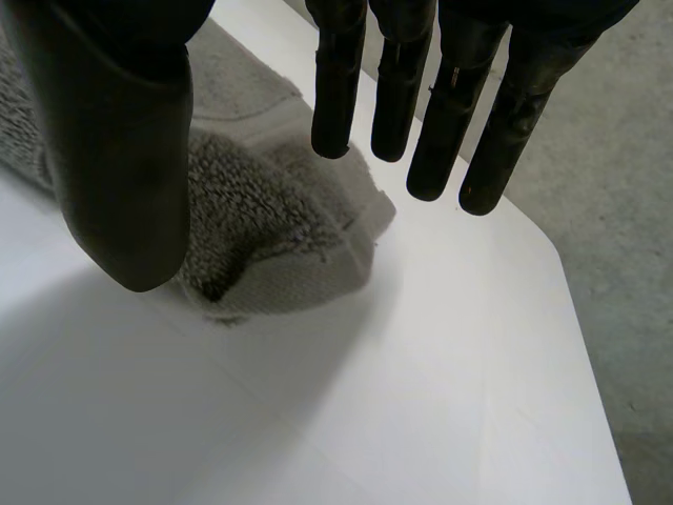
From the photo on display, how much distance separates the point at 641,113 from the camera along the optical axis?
0.52 m

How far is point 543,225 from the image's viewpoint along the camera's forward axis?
2.029ft

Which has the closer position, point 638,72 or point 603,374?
point 638,72

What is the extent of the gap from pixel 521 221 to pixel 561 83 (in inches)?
7.29

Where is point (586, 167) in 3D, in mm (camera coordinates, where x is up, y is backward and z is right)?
(112, -568, 350)

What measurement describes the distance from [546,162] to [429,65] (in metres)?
0.21

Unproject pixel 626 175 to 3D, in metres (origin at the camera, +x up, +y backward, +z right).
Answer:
(0.100, -0.555, 0.397)

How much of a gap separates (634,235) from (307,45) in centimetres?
53.0

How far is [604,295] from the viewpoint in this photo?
0.63 m

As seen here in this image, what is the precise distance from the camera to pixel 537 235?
1.871 feet

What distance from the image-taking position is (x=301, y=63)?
1.729ft

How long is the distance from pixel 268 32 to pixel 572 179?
461mm

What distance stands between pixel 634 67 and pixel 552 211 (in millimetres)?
202

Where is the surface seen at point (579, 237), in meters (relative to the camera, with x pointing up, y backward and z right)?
(0.017, -0.608, 0.365)

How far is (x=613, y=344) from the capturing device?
2.155 feet

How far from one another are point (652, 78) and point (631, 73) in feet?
0.08

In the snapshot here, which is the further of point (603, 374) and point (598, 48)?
point (603, 374)

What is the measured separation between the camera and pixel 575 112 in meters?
0.55

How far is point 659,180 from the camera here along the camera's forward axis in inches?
21.43

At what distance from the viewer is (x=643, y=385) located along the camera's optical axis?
66.9 centimetres
